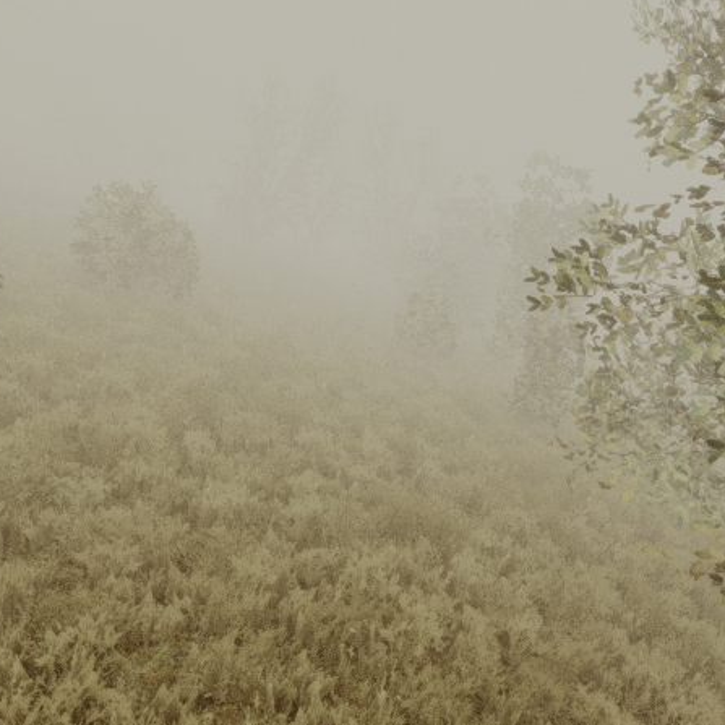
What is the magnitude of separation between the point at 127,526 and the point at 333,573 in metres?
2.12

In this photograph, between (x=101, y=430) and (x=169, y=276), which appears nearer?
(x=101, y=430)

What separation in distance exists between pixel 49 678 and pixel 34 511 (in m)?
2.00

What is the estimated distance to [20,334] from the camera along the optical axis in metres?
9.06

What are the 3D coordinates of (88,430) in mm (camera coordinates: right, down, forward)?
(-3171, 828, 6424)

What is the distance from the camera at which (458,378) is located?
15147 mm

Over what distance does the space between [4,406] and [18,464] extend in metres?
1.90

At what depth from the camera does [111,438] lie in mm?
6376

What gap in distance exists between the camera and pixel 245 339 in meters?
12.3

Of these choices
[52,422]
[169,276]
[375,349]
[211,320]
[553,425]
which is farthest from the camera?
[169,276]

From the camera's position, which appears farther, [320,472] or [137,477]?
[320,472]

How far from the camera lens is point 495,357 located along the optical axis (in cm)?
1926

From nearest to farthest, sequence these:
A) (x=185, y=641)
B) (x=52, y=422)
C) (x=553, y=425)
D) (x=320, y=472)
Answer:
(x=185, y=641) → (x=52, y=422) → (x=320, y=472) → (x=553, y=425)

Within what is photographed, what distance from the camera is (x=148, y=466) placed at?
6030 millimetres

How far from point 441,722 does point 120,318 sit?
1083 centimetres

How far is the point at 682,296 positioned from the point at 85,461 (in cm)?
666

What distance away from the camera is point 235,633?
410 cm

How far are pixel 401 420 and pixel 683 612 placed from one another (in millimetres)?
5743

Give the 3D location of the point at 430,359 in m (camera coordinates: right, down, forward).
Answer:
(2.28, -0.06, 16.82)

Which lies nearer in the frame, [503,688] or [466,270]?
[503,688]
